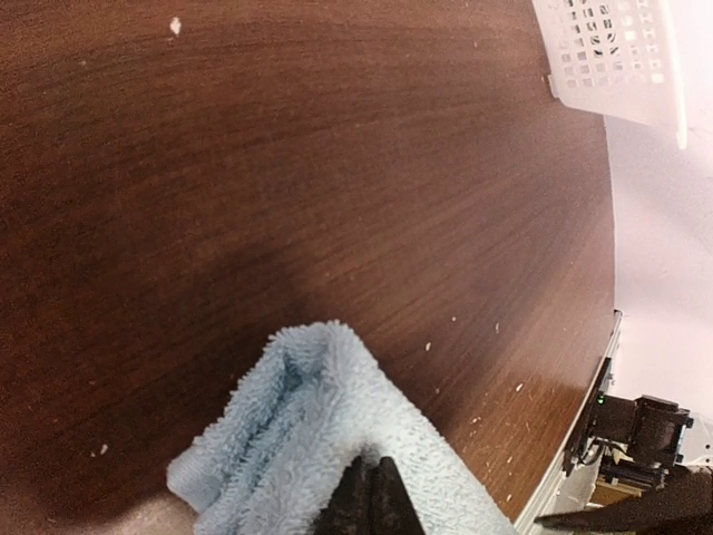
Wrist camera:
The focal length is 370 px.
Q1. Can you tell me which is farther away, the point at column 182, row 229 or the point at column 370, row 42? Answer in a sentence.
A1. It's the point at column 370, row 42.

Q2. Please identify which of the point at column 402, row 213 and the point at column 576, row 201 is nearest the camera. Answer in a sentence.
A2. The point at column 402, row 213 is the nearer one.

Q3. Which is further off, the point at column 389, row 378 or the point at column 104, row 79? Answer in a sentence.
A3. I'd go with the point at column 389, row 378.

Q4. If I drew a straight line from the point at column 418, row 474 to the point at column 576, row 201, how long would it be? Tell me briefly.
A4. About 12 inches apart.

